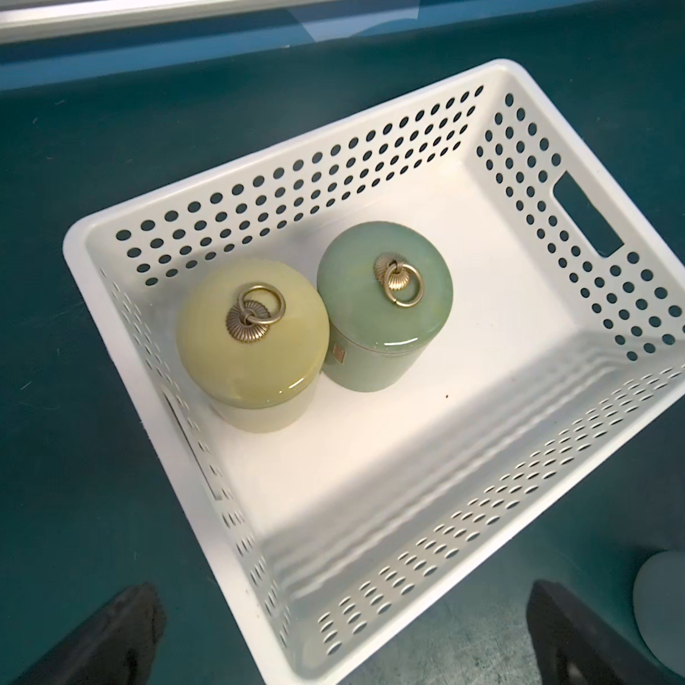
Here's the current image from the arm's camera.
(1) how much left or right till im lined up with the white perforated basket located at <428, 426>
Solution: 6.1 centimeters to the right
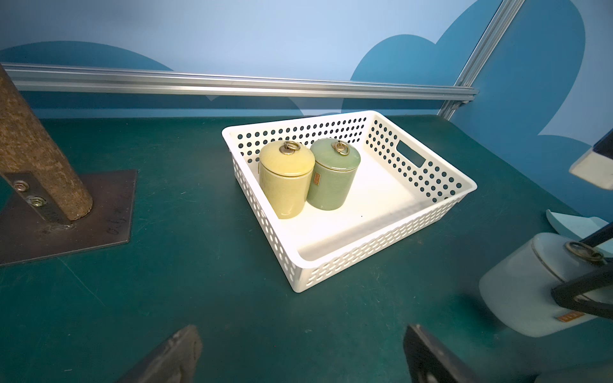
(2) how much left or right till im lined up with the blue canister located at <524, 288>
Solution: 23.3 centimeters to the right
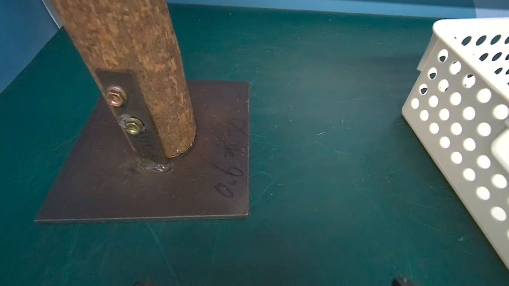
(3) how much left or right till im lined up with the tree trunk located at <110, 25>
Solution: 7.2 centimeters to the left
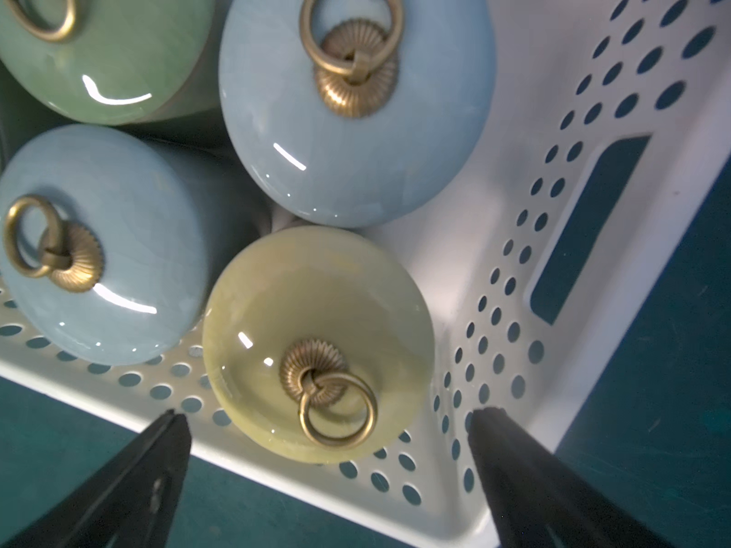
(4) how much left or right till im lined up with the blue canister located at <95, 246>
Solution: 7.1 centimeters to the left
